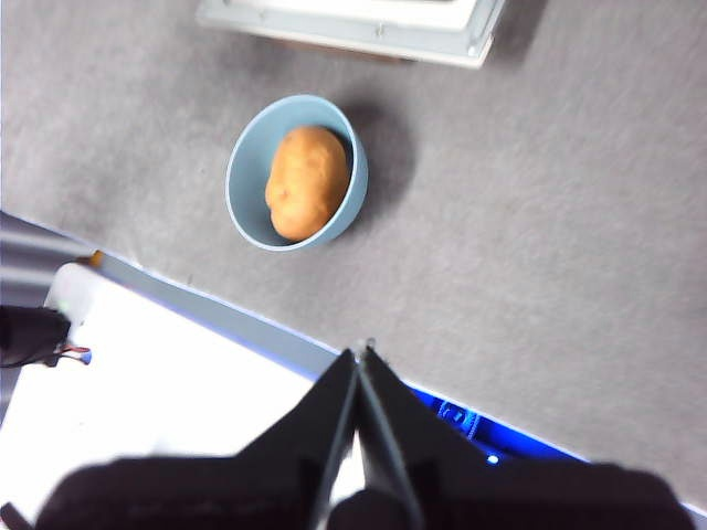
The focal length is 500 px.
Which one is more distant from the lens: point (572,92) or point (61,449)?
point (61,449)
Can you estimate how far point (504,311) is from point (591,257) (m)? Number only.
0.07
what is distance of point (577,171) to the camera
(Unit: m) Number only.
0.33
Find the depth of point (504,311). (Unit: m) Number only.
0.34
How much distance separates the camera from point (503,308) (m)? Number only.
0.34
